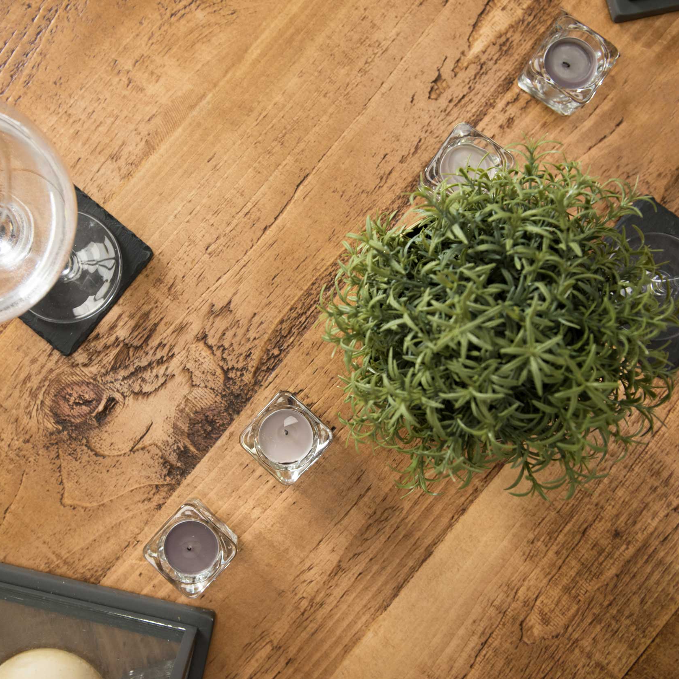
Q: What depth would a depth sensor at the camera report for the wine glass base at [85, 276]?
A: 0.537 meters.
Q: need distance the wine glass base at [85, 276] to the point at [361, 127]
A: 0.210 meters.
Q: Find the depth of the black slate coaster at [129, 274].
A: 0.539 meters.
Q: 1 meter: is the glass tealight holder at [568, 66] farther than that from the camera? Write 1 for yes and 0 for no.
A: 0
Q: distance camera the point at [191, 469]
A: 0.541 meters.
